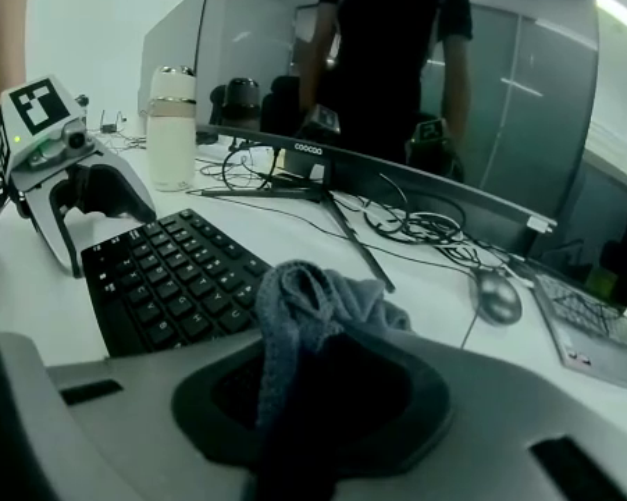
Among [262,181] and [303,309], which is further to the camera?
[262,181]

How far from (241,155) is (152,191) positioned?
0.329 meters

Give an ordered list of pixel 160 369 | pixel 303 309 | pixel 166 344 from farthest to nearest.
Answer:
pixel 166 344
pixel 303 309
pixel 160 369

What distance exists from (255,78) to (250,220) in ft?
0.739

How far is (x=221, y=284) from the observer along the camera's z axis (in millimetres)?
145

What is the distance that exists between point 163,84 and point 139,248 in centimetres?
25.4

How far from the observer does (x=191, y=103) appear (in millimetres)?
253

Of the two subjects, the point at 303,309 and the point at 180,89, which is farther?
the point at 180,89

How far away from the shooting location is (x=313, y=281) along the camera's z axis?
0.370 feet

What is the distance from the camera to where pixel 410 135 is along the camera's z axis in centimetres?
18.4

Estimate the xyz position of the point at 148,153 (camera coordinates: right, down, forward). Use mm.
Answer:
(-277, -151, 268)

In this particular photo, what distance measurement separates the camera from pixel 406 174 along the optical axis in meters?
0.202

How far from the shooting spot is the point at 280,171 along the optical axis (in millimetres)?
486

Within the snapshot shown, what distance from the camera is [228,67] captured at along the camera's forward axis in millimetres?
268

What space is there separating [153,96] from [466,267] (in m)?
0.527

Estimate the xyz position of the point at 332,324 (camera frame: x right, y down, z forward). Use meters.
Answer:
(0.009, 0.037, 0.101)

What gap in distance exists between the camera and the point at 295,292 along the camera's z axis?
107mm

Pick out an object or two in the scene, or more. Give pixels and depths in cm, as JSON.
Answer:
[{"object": "keys", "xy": [171, 279], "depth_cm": 14.2}, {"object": "curved monitor", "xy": [427, 178], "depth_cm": 19.1}, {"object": "mouse", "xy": [498, 299], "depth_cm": 17.4}, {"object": "tall bottle", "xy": [171, 130], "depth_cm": 25.2}, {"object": "dark grey cloth", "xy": [313, 315], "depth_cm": 10.2}]
